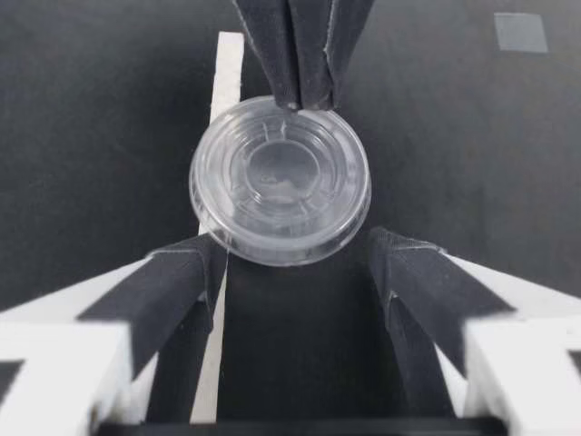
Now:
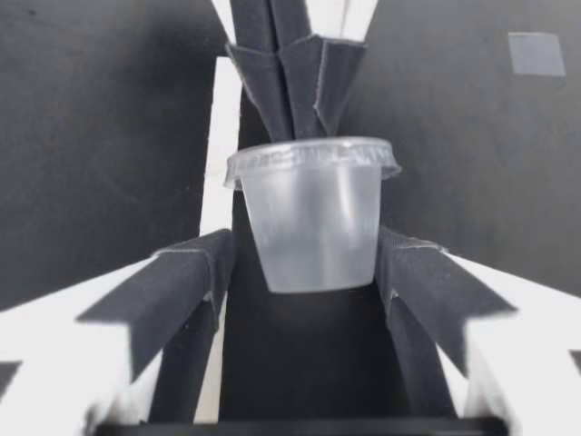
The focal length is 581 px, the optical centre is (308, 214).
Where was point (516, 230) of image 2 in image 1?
[503, 191]
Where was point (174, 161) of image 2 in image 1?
[178, 126]
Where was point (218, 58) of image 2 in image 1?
[220, 34]
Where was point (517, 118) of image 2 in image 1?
[503, 90]
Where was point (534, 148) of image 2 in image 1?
[519, 117]
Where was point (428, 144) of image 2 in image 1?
[419, 113]
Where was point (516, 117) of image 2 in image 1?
[502, 89]
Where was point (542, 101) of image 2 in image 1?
[526, 74]
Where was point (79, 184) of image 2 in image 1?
[88, 146]
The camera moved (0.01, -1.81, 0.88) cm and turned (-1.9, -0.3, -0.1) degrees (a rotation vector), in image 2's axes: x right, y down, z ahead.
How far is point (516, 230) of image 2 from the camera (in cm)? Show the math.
Match in image 1: (503, 191)
Lens distortion: small
With the camera's turn undone = (503, 191) rotated by (1.9, 0.3, 0.1) degrees = (507, 172)
Parallax in y = 172 - 230 = -58 px
Pixels from centre = 172 - 214 = -42 px
Depth = (focal length · move down - pixels from centre · move ahead) / parallax = (581 · (-1.81) - (-42) · 0.88) / (-58) = (-1051.61 - (-36.96)) / (-58) = -1014.65 / (-58) = 17.5 cm
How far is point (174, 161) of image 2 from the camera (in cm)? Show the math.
Match in image 1: (178, 126)
Lens distortion: small
With the camera's turn undone = (178, 126) rotated by (1.9, 0.3, 0.1) degrees = (181, 106)
Parallax in y = 106 - 161 = -55 px
Pixels from centre = 106 - 214 = -108 px
Depth = (focal length · move down - pixels from centre · move ahead) / parallax = (581 · (-1.81) - (-108) · 0.88) / (-55) = (-1051.61 - (-95.04)) / (-55) = -956.57 / (-55) = 17.4 cm
